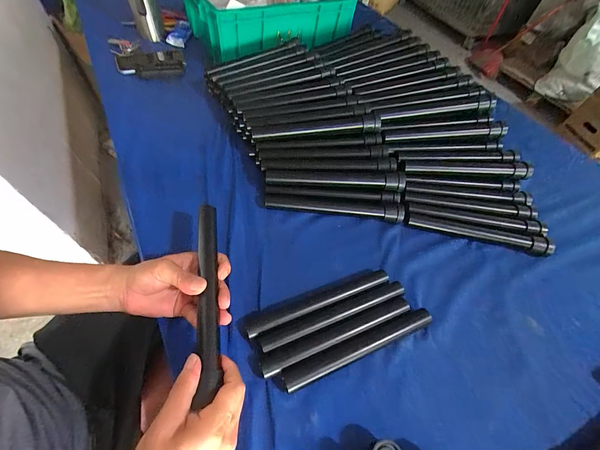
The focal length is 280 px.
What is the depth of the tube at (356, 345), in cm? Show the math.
Endpoints: (283, 383), (428, 311)
Actual span: about 21.7 cm
Span in the image = sqrt((428 - 283)^2 + (383 - 311)^2) = 162 px
Depth = focal length * actual span / span in the image = 280 * 21.7 / 162 = 37.5 cm
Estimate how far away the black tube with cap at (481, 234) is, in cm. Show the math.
Endpoints: (407, 221), (554, 249)
Actual span: about 27.0 cm
Span in the image = sqrt((554 - 407)^2 + (249 - 221)^2) = 150 px
Depth = focal length * actual span / span in the image = 280 * 27.0 / 150 = 50.4 cm
